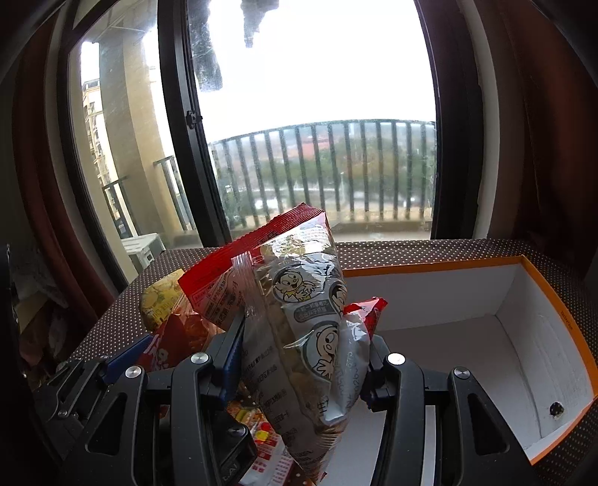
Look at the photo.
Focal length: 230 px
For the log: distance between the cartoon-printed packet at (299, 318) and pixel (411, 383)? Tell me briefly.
Roughly 4.7 cm in a straight line.
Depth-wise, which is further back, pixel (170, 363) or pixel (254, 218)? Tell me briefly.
Pixel (254, 218) lies farther out.
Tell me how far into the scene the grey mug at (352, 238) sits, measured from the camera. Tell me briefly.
I can't answer that: there isn't a grey mug in the photo.
